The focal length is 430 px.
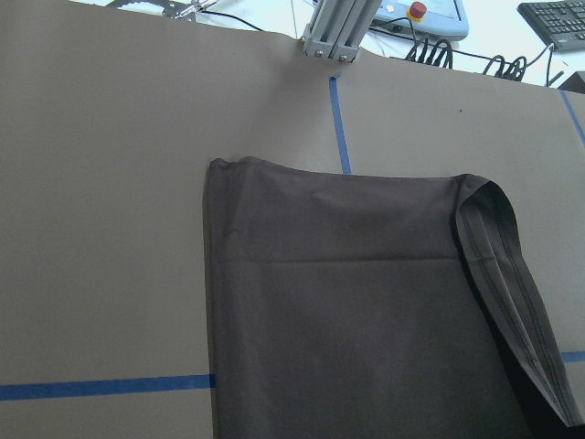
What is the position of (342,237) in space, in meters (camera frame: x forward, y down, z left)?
(0.424, 0.015, -0.049)

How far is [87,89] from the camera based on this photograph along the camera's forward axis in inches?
16.45

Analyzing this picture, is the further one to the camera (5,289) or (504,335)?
(504,335)

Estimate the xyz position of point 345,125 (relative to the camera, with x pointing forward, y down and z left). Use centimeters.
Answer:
(49.5, -11.2, -6.1)

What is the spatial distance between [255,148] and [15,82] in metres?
0.23

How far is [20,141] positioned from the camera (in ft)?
1.23

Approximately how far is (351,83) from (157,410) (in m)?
0.42

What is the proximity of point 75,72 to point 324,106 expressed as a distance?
26.5 centimetres

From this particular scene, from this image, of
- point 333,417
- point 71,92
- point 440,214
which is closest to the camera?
point 333,417

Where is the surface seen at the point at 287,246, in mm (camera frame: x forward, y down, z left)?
(402, 23, 5)

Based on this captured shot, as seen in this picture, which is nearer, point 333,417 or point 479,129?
point 333,417

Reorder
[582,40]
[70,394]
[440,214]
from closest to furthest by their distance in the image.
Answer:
[70,394]
[440,214]
[582,40]

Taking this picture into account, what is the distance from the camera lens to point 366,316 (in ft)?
1.28

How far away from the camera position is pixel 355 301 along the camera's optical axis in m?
0.40

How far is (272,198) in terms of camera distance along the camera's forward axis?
16.61 inches

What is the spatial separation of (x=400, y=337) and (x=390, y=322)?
0.051 feet

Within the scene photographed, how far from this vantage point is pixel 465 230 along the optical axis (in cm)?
47.3

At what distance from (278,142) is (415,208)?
167 millimetres

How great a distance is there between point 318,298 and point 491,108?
0.40m

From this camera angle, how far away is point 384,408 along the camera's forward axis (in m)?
0.36

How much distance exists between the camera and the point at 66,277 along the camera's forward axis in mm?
334

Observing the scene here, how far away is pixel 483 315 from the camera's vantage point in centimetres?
42.8

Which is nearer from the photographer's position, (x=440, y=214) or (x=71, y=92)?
(x=71, y=92)
